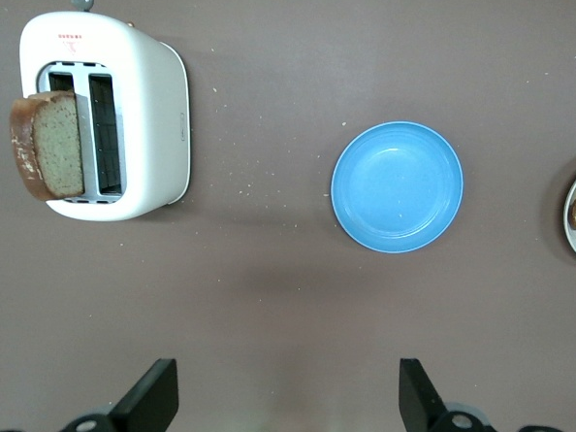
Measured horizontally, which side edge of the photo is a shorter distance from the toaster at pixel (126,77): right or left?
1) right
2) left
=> 2
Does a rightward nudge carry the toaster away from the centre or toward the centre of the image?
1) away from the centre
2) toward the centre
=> 2
